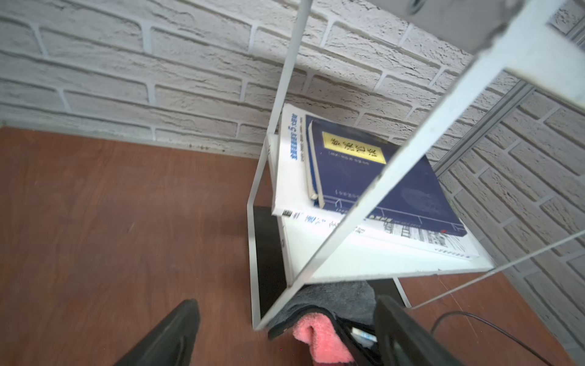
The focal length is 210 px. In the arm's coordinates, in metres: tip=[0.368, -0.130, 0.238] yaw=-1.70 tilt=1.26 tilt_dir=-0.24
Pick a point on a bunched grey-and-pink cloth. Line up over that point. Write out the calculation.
Bunched grey-and-pink cloth: at (316, 339)
Spot straight below the gripper: (226, 365)
Gap right in the picture ≈ 0.089 m
Gap up in the picture ≈ 0.018 m
Picture right, in the arm's axes = (cos(yaw), sin(yaw)) = (cos(-1.70), sin(-1.70)) = (-0.129, -0.992)
Picture up, in the arm's axes = (-sin(yaw), cos(yaw)) = (0.992, -0.129)
Move = gap right · picture right + gap up · picture up = 0.089 · (-0.129, -0.992) + 0.018 · (0.992, -0.129) = (0.006, -0.091) m
New position = tip + move = (0.368, -0.130) + (0.006, -0.091) = (0.374, -0.221) m
Distance to move = √(0.006² + (-0.091)²) = 0.091 m
Lined up to begin with (within 0.02 m)? 0.091 ≥ 0.02, so no
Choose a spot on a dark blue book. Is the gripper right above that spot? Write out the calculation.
Dark blue book: at (345, 177)
Spot straight below the gripper: (226, 365)
Gap right in the picture ≈ 0.078 m
Gap up in the picture ≈ 0.136 m
Picture right, in the arm's axes = (cos(yaw), sin(yaw)) = (cos(-1.70), sin(-1.70)) = (-0.129, -0.992)
Picture up, in the arm's axes = (-sin(yaw), cos(yaw)) = (0.992, -0.129)
Move = gap right · picture right + gap up · picture up = 0.078 · (-0.129, -0.992) + 0.136 · (0.992, -0.129) = (0.125, -0.095) m
New position = tip + move = (0.368, -0.130) + (0.125, -0.095) = (0.493, -0.225) m
Distance to move = √(0.125² + (-0.095)²) = 0.157 m
Lined up (within 0.02 m)? 0.157 ≥ 0.02, so no
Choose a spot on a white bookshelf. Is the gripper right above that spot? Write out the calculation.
White bookshelf: at (395, 260)
Spot straight below the gripper: (226, 365)
Gap right in the picture ≈ 0.138 m
Gap up in the picture ≈ 0.067 m
Picture right, in the arm's axes = (cos(yaw), sin(yaw)) = (cos(-1.70), sin(-1.70)) = (-0.129, -0.992)
Picture up, in the arm's axes = (-sin(yaw), cos(yaw)) = (0.992, -0.129)
Move = gap right · picture right + gap up · picture up = 0.138 · (-0.129, -0.992) + 0.067 · (0.992, -0.129) = (0.049, -0.146) m
New position = tip + move = (0.368, -0.130) + (0.049, -0.146) = (0.417, -0.276) m
Distance to move = √(0.049² + (-0.146)²) = 0.154 m
Lined up (within 0.02 m)? 0.154 ≥ 0.02, so no
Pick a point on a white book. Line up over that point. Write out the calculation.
White book: at (291, 177)
Spot straight below the gripper: (226, 365)
Gap right in the picture ≈ 0.021 m
Gap up in the picture ≈ 0.135 m
Picture right, in the arm's axes = (cos(yaw), sin(yaw)) = (cos(-1.70), sin(-1.70)) = (-0.129, -0.992)
Picture up, in the arm's axes = (-sin(yaw), cos(yaw)) = (0.992, -0.129)
Move = gap right · picture right + gap up · picture up = 0.021 · (-0.129, -0.992) + 0.135 · (0.992, -0.129) = (0.131, -0.038) m
New position = tip + move = (0.368, -0.130) + (0.131, -0.038) = (0.499, -0.168) m
Distance to move = √(0.131² + (-0.038)²) = 0.136 m
Lined up to begin with (within 0.02 m)? 0.136 ≥ 0.02, so no
